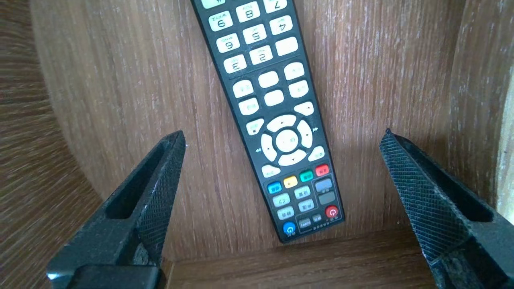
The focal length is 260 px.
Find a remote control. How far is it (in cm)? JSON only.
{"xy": [250, 28], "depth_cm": 13.1}
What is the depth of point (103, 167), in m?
0.163
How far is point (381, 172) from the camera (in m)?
0.189
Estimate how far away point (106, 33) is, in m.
0.143
